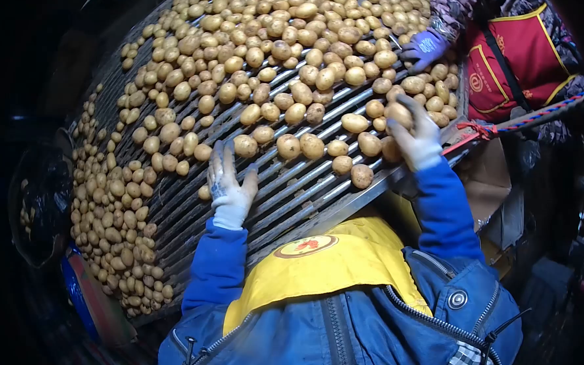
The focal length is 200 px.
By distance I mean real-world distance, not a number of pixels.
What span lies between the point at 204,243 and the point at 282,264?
19.7 cm

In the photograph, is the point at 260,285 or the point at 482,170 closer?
the point at 260,285

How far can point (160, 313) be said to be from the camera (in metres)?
0.48

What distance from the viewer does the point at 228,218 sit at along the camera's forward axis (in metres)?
0.35

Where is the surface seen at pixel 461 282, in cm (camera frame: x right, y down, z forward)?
(15.4, 9.2, 11.9)

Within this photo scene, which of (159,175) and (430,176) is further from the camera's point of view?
(159,175)

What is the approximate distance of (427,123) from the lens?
0.858 feet

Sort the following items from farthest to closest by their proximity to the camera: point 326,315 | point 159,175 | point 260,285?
point 159,175, point 260,285, point 326,315

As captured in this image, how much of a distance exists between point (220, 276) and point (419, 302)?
0.988 feet

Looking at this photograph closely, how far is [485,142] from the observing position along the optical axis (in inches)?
17.59

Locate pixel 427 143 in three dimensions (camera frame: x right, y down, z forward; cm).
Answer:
(21.2, -6.2, 26.3)

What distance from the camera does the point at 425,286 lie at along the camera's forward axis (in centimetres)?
15.3

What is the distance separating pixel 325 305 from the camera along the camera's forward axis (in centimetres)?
14.7

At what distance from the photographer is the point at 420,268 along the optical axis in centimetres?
17.8

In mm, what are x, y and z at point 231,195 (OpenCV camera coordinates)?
(-111, 24, 357)

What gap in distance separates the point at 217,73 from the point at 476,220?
2.842ft

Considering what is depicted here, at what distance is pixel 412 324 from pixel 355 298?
0.05 metres

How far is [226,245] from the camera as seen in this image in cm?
33.0

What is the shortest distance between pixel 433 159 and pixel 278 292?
0.960 ft

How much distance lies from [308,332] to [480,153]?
2.635 feet

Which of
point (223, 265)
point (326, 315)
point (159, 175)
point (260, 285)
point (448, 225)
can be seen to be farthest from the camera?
point (159, 175)

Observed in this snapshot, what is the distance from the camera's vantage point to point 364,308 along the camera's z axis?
131 mm
